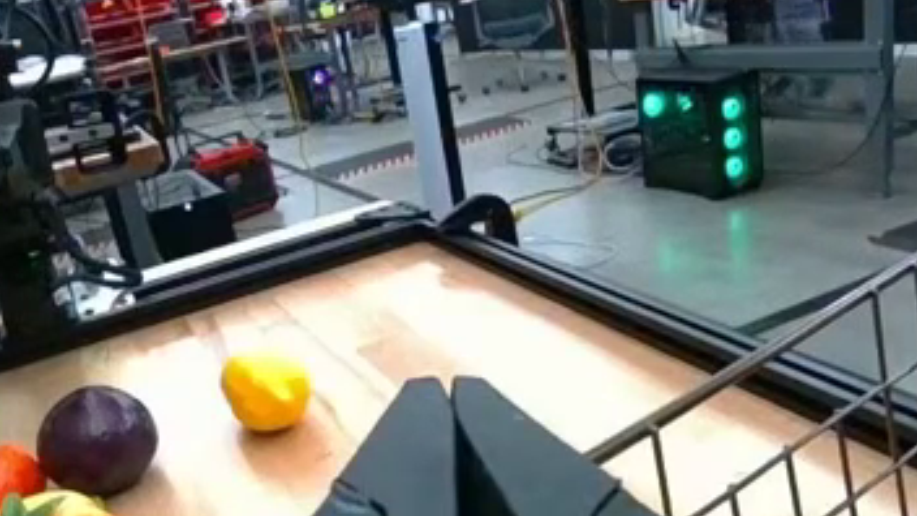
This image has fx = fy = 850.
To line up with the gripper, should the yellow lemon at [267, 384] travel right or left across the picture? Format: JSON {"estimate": "right"}
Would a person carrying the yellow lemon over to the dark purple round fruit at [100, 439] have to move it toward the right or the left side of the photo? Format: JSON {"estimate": "left"}
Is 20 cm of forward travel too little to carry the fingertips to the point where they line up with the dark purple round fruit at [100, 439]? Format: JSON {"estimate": true}
